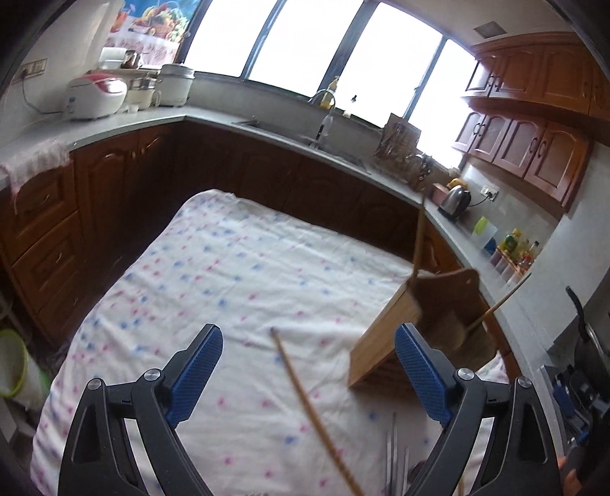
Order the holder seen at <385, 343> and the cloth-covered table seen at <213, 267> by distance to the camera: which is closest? the holder
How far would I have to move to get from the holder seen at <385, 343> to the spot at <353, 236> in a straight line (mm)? Somewhere around 1139 mm.
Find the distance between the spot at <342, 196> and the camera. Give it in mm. It's 1192 mm away.
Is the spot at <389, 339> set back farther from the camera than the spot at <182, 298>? No.
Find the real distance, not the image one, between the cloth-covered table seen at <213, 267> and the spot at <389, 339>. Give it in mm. ~258 mm
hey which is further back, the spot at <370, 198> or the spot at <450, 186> Looks like the spot at <450, 186>.
